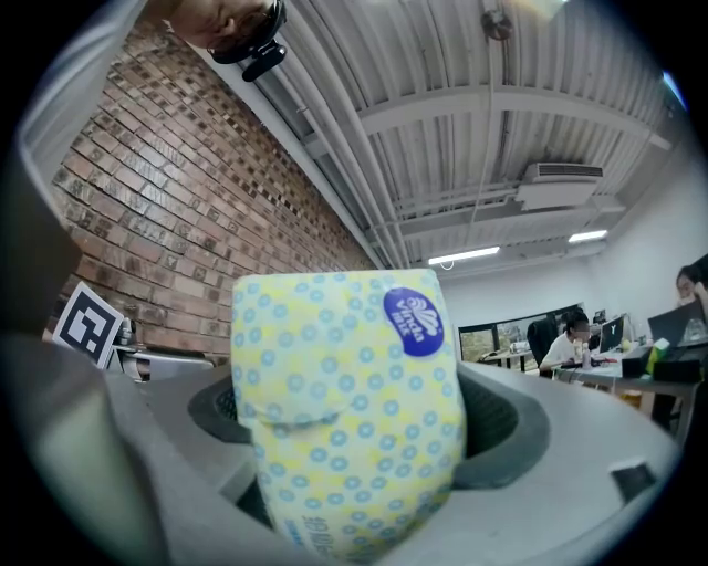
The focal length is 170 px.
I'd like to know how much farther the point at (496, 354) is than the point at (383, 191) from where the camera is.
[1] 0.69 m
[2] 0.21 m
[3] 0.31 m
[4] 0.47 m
1
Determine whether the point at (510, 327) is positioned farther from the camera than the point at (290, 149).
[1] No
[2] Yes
2
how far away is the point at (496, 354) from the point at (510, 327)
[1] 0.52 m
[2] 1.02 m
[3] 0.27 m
2
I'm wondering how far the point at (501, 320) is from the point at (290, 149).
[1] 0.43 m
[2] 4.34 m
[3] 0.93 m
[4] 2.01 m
2
